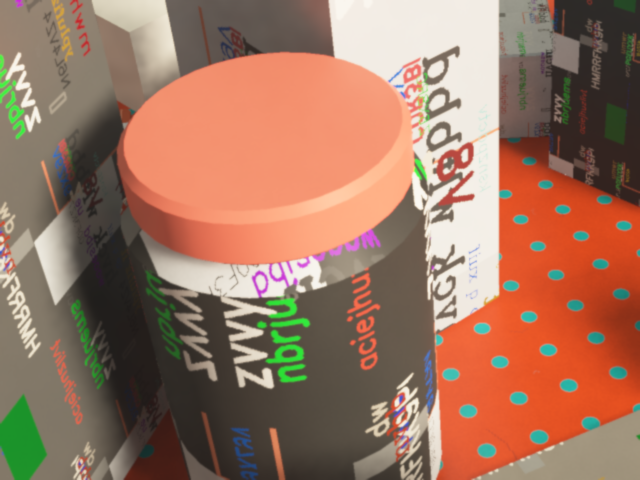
need distance the jar at (286, 270) to point (526, 46)
(Unit: inches)
8.8 inches
farther from camera: point (348, 319) or point (72, 295)?
Point (72, 295)
what is distance of the jar at (286, 270) to the camera
(Unit: inches)
9.7 inches
